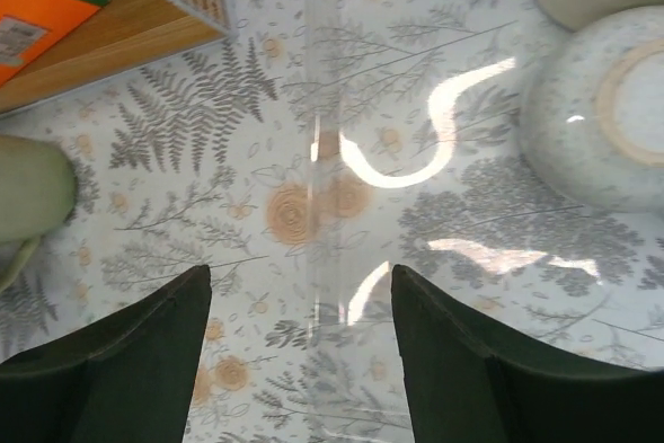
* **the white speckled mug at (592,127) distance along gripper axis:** 7.3 centimetres
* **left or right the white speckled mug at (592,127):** Right
